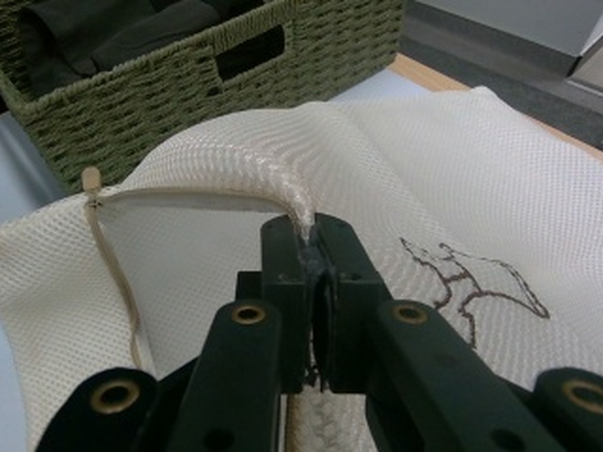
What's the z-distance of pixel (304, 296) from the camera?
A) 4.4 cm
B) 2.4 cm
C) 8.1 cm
C

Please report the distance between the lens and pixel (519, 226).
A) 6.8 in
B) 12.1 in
B

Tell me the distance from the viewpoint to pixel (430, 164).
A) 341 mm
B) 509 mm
A

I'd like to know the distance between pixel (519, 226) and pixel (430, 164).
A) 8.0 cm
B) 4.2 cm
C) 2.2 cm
A

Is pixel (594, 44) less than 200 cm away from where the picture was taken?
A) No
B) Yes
B

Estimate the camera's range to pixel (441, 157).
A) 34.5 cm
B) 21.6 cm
A

